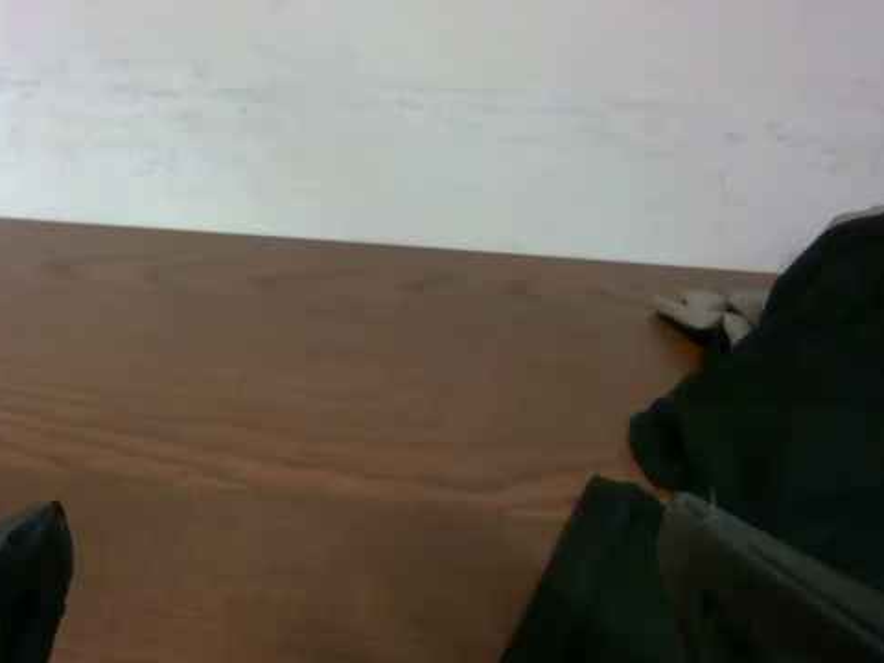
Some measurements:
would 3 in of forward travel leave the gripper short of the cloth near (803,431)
Yes
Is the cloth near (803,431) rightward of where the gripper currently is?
Yes
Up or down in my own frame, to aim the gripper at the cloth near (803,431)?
Down
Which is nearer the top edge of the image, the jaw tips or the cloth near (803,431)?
The cloth near (803,431)
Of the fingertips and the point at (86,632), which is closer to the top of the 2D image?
The fingertips
